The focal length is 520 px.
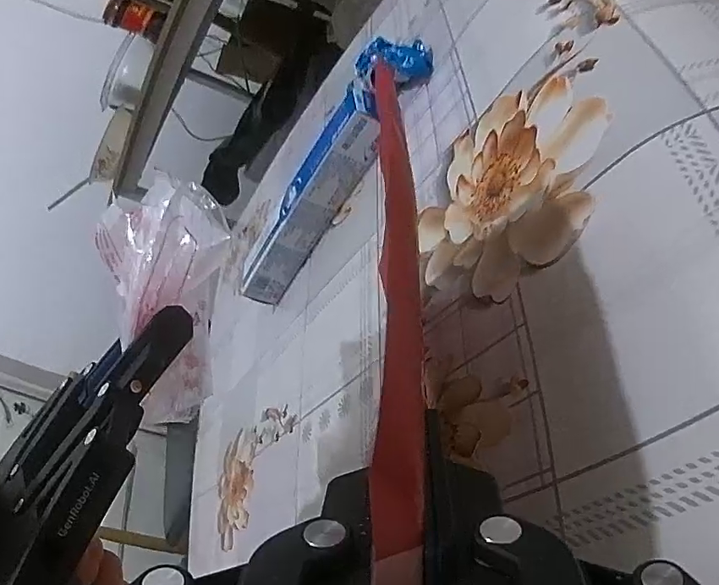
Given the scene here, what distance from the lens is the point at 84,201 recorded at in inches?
69.14

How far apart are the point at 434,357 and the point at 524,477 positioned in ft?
0.27

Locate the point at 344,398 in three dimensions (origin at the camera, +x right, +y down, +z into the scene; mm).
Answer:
(-9, 62, 305)

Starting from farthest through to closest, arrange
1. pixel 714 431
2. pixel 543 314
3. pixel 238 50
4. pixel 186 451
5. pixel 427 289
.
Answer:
pixel 238 50 > pixel 186 451 > pixel 427 289 > pixel 543 314 > pixel 714 431

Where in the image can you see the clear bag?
(158, 254)

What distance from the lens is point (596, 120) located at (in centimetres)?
18.7

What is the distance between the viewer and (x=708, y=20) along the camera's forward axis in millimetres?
170

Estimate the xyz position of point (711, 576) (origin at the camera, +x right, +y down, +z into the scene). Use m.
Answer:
(0.086, 0.071, 0.093)

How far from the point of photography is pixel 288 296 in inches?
18.17

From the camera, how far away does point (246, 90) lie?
5.403 feet

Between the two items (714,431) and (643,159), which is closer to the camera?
(714,431)

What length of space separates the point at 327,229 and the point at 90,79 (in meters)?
2.15

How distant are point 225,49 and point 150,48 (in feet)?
1.71

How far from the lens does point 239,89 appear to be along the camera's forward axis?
165.4 centimetres

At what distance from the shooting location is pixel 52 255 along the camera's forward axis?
1.64 m

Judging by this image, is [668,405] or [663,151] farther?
[663,151]

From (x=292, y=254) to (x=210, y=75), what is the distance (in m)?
1.43

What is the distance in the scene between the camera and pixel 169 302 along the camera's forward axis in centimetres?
20.9
